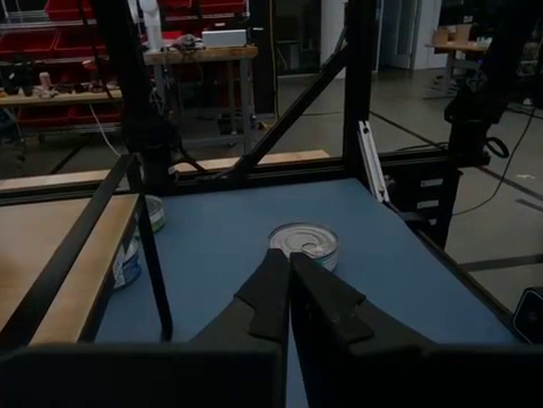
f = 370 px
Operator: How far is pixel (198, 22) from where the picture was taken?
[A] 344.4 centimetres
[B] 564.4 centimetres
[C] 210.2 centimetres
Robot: [A]
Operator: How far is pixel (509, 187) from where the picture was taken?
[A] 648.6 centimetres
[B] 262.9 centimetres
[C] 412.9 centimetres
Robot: [B]
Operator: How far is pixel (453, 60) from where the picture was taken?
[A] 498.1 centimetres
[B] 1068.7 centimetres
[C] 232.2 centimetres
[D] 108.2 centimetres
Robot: [A]
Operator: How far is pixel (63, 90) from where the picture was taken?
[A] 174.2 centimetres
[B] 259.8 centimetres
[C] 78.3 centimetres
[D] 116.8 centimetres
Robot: [B]
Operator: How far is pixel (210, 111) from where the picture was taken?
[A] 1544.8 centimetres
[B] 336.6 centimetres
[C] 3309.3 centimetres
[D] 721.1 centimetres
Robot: [B]
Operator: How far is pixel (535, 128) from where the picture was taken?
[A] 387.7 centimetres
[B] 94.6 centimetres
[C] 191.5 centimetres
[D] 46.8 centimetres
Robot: [A]
